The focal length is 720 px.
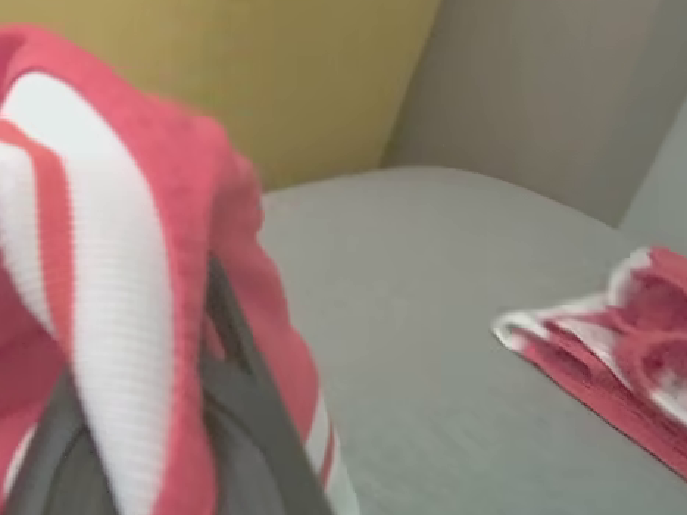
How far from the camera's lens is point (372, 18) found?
648 millimetres

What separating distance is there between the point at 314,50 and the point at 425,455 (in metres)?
0.403

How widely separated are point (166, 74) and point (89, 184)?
497mm

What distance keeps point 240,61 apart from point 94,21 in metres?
0.129

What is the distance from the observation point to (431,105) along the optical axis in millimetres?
753

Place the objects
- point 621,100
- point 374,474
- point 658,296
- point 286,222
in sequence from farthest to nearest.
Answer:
point 621,100 → point 286,222 → point 658,296 → point 374,474

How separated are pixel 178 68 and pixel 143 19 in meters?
0.047

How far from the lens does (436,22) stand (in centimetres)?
73.1

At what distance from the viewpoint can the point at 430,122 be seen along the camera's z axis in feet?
2.495

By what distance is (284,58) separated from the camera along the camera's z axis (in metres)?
0.583

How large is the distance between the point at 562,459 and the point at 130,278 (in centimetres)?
28.8

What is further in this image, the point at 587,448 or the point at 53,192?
the point at 587,448

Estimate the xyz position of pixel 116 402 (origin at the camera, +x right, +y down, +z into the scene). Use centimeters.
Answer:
(-2.2, 1.4, 6.8)

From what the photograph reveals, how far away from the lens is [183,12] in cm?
52.0

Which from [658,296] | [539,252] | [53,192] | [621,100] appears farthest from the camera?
[621,100]

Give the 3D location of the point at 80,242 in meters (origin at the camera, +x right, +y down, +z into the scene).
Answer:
(-0.028, -0.001, 0.073)

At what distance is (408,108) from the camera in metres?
0.770

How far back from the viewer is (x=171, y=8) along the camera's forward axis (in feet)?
1.706

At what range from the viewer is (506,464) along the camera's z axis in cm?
31.3

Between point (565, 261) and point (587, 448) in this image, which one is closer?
point (587, 448)

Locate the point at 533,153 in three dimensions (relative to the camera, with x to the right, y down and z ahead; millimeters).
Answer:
(170, -97, 720)

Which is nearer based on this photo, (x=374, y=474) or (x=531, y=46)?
(x=374, y=474)

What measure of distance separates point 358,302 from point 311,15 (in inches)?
11.71
